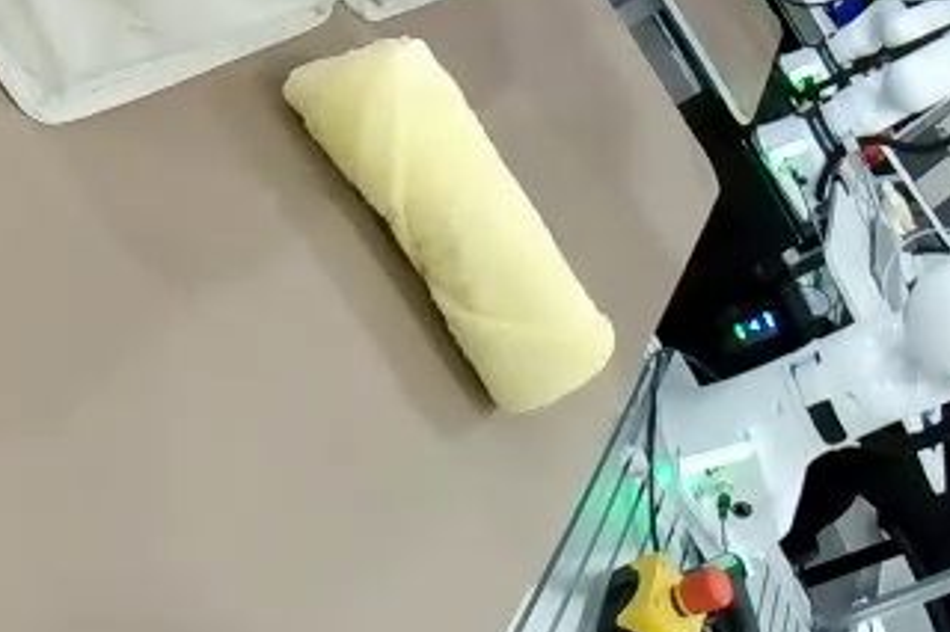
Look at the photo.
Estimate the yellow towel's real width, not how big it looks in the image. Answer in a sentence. I'd say 70 mm.
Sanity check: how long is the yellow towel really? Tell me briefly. close to 214 mm
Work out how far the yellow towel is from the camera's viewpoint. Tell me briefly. Approximately 551 mm.
